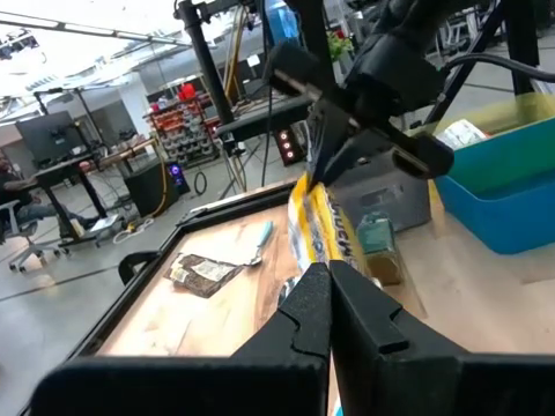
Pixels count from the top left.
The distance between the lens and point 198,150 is 17.6 ft.
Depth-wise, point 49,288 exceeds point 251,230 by 9.2 ft.
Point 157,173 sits 14.8 ft from the camera.
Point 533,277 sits 1.1 ft from the camera.
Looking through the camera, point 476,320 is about 1.0 ft away.
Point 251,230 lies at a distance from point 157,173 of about 13.4 ft.
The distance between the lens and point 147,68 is 16.2 ft.
